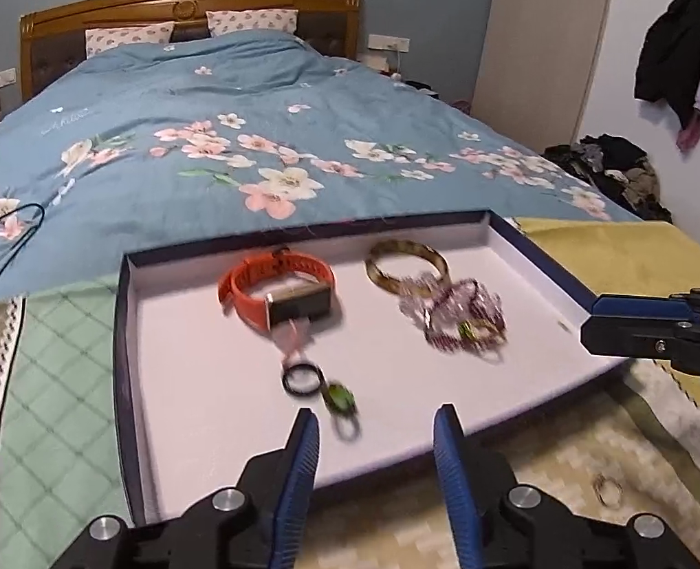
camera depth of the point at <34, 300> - 9.6 inches.
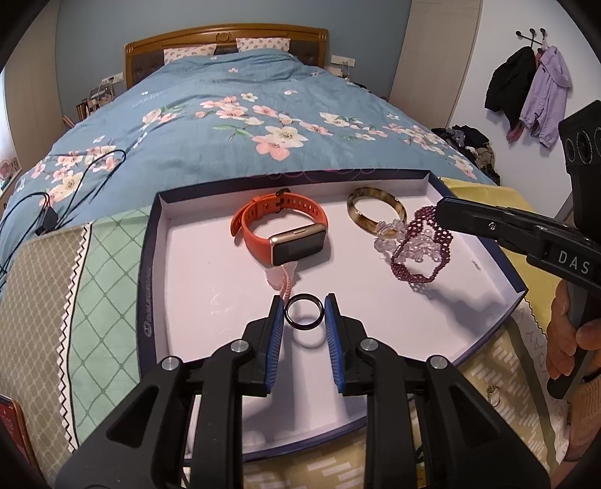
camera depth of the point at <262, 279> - 6.2 inches.
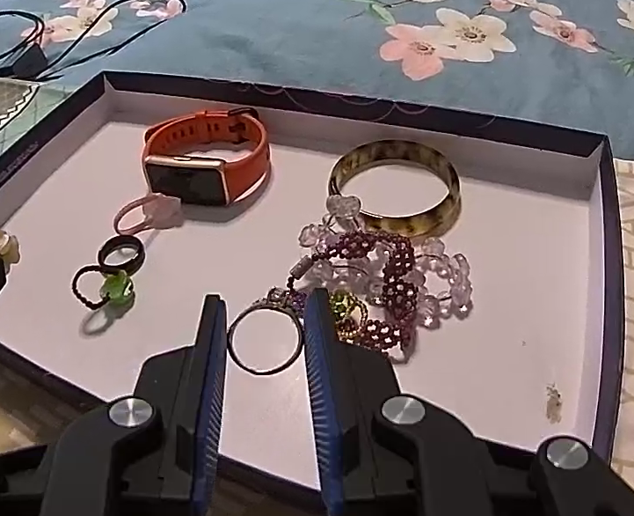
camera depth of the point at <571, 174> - 9.5 inches.
